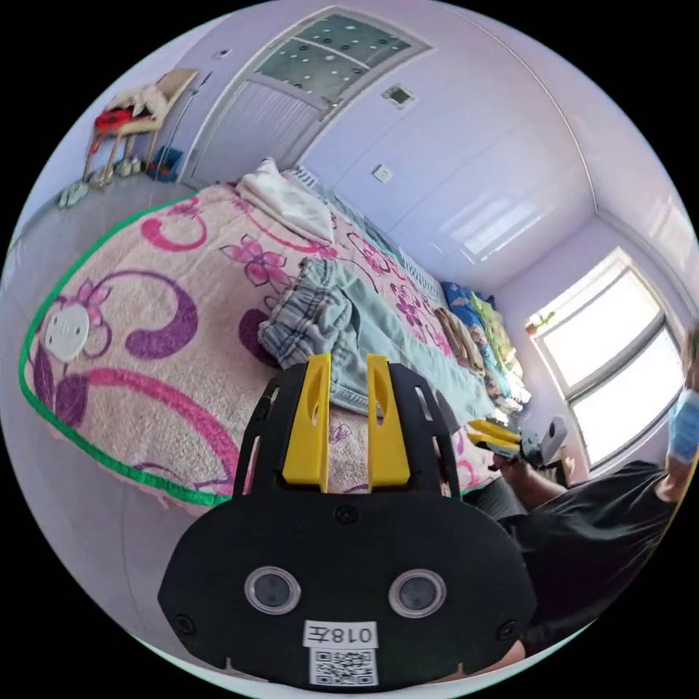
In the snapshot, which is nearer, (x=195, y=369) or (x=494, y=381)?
(x=195, y=369)

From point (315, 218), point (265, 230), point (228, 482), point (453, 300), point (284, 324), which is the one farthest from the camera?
point (453, 300)

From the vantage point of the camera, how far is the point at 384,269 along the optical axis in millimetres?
1116

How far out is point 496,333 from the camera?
182.2 cm

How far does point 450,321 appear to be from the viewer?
4.628 feet

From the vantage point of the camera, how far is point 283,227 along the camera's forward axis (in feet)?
1.987

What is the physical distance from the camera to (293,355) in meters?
0.293

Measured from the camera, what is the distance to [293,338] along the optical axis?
0.981 feet

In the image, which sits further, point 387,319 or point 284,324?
point 387,319

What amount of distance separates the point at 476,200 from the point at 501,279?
1.214 m

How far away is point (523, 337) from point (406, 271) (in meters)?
1.764

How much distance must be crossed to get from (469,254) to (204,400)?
9.141 feet

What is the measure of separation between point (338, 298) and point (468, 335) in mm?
1416

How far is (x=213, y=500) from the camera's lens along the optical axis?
19.5 cm

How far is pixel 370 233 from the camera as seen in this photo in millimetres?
1460

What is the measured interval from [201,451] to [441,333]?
136.8 centimetres

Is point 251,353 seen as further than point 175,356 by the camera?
Yes

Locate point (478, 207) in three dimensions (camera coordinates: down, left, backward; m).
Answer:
(-1.606, -1.380, -1.628)

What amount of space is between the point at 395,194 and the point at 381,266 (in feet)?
4.011

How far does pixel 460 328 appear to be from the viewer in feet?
4.518

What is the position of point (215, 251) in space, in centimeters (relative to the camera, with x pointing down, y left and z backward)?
(-22.6, 29.8, -35.4)

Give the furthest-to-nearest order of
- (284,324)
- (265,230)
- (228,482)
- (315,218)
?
1. (315,218)
2. (265,230)
3. (284,324)
4. (228,482)

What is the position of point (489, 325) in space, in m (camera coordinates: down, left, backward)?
(-0.313, -1.428, -1.838)
